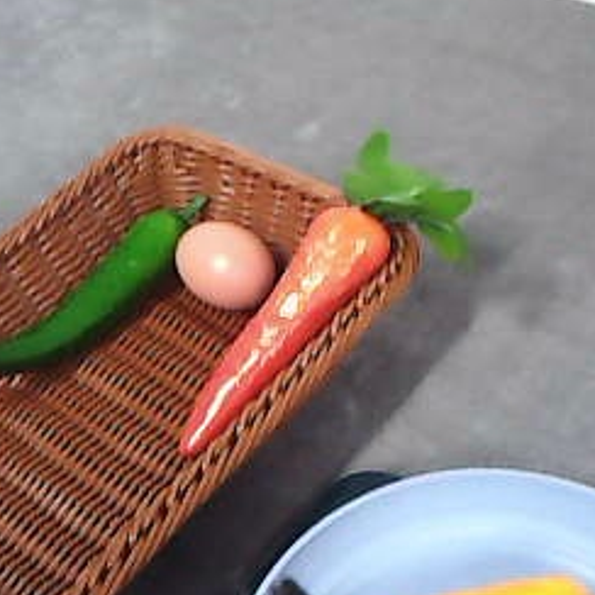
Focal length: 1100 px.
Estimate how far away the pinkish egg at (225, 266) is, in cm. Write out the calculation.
Physical span ≈ 4.4 cm
Endpoints: (225, 223), (225, 308)
Span in the image = 308 - 223 = 85 px
Depth = focal length * physical span / span in the image = 1100 * 4.4 / 85 = 56.9 cm
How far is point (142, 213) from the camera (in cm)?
61.2
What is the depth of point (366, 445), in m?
0.521
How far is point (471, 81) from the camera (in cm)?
70.3
